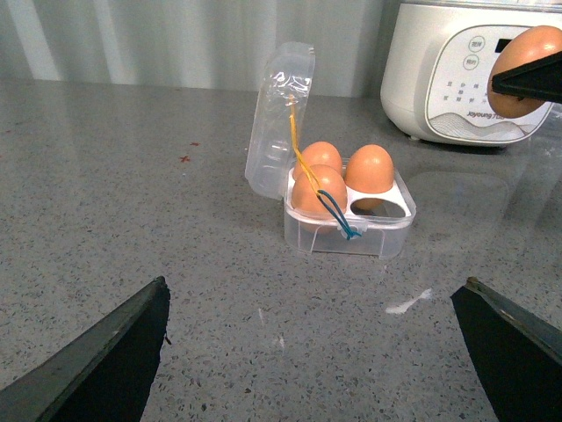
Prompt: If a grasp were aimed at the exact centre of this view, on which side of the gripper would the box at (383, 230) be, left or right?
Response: right

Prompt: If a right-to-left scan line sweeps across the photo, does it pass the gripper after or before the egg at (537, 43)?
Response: after

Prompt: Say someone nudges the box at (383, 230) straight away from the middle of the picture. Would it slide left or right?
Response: right

